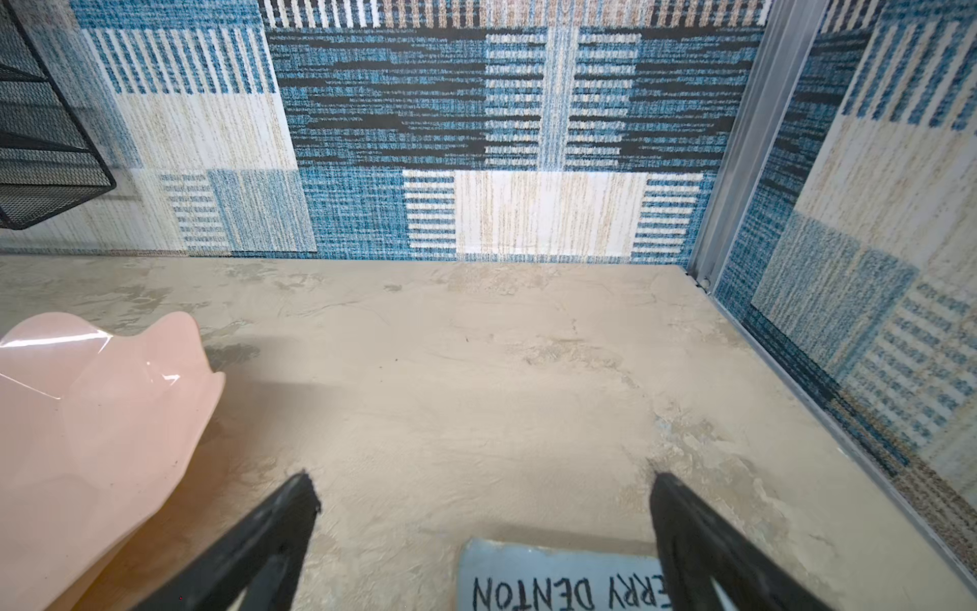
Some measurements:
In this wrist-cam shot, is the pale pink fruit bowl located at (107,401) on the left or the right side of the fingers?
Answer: Left.
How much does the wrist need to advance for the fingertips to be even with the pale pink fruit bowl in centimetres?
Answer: ~13.3 centimetres.
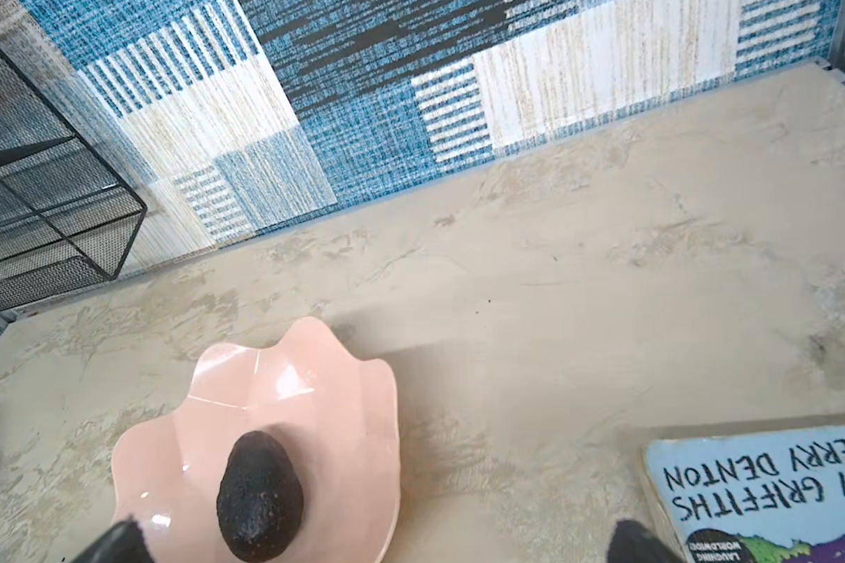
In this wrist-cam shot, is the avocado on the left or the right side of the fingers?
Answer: Left.
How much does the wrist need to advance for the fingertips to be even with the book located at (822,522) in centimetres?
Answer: ~9.1 centimetres.
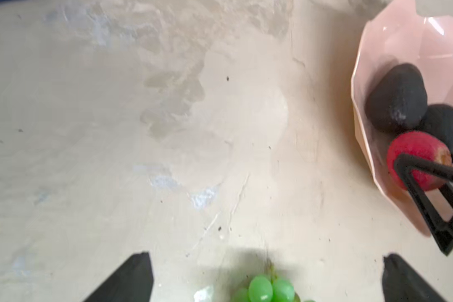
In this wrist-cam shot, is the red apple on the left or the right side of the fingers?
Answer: Right.
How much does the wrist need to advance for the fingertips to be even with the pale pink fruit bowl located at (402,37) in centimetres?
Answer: ~29.4 centimetres.
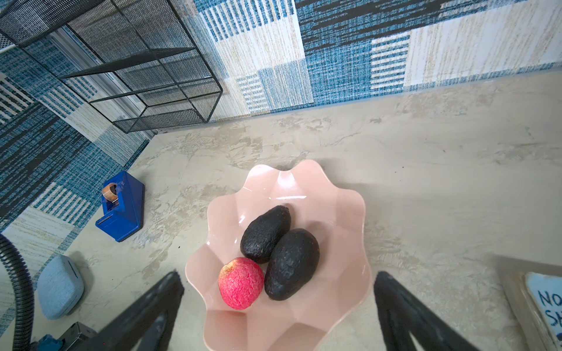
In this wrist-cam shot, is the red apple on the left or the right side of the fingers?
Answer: Left.
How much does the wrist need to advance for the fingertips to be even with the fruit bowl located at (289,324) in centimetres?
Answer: ~7.2 centimetres.
